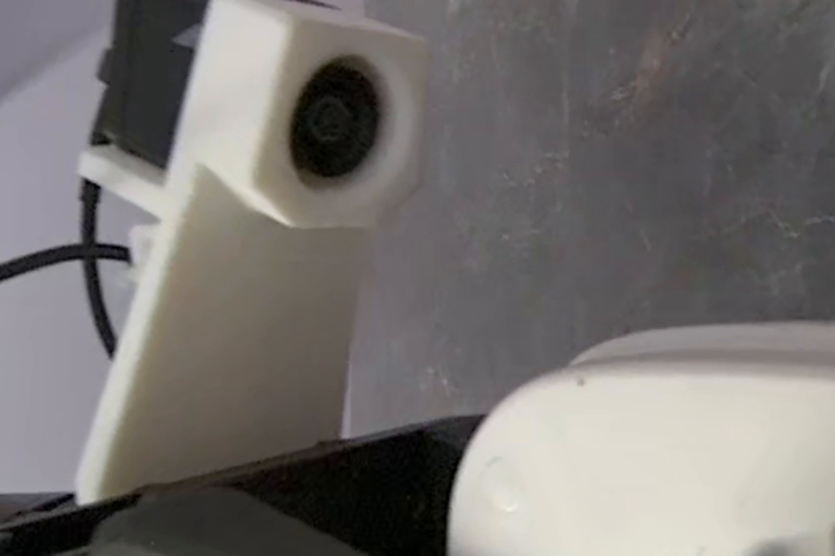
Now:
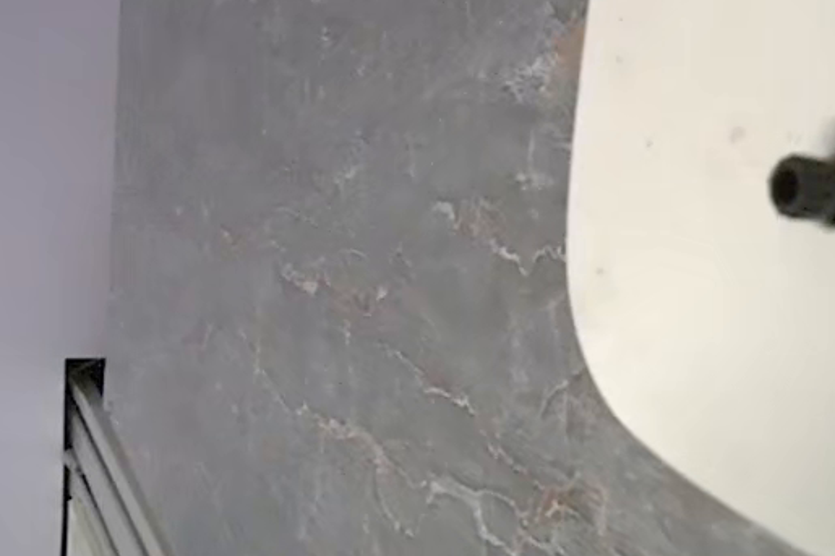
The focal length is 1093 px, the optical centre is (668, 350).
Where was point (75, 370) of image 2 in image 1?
out of view
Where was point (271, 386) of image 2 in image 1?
out of view
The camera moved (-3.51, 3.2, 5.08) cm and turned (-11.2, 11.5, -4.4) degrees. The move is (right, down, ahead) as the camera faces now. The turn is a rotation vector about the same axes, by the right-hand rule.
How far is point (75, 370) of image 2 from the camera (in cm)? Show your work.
In image 1: out of view, so can't triangulate
Depth ≈ 64.3 cm
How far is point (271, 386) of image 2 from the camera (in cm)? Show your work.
In image 1: out of view, so can't triangulate
Depth ≈ 36.2 cm
